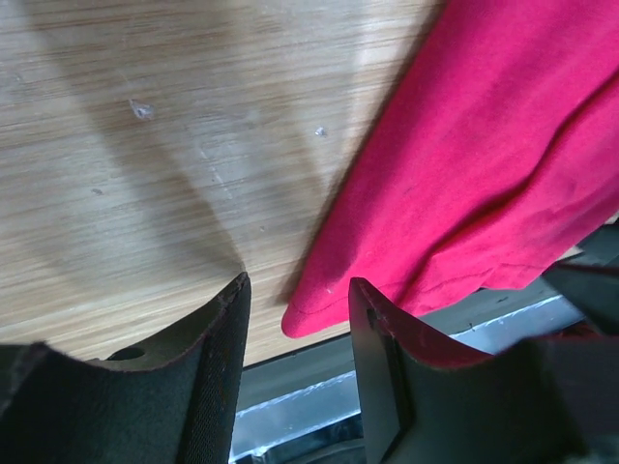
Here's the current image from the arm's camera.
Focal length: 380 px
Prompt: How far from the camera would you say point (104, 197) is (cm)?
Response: Looks like 9.6 centimeters.

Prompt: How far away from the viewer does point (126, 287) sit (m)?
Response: Somewhere near 0.131 meters.

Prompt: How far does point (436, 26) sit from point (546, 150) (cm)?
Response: About 8.6 centimeters apart.

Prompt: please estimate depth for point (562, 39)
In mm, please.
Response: 94 millimeters or so.

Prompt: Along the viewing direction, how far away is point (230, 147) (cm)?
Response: Around 9.7 centimeters.

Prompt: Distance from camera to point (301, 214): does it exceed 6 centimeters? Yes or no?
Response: yes

